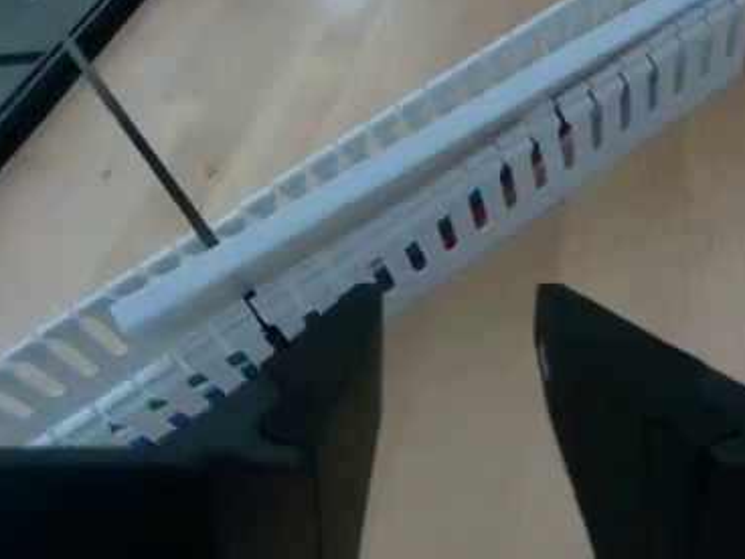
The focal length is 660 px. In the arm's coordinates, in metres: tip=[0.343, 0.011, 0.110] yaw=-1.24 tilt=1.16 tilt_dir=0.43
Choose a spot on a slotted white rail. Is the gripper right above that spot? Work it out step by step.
Slotted white rail: pixel (399, 203)
Where the gripper would land: (540, 546)
Gap right in the picture ≈ -0.029 m
Gap up in the picture ≈ 0.095 m
Picture right, in the arm's axes = (cos(yaw), sin(yaw)) = (cos(-1.24), sin(-1.24)) = (0.325, -0.946)
Picture up, in the arm's axes = (-sin(yaw), cos(yaw)) = (0.946, 0.325)
Move = gap right × picture right + gap up × picture up = -0.029 × (0.325, -0.946) + 0.095 × (0.946, 0.325) = (0.080, 0.058) m
Goal = tip + move = (0.343, 0.011) + (0.080, 0.058) = (0.423, 0.069) m
Distance to move = √(0.080² + 0.058²) = 0.099 m
Lined up (within 0.02 m)? 0.099 ≥ 0.02, so no
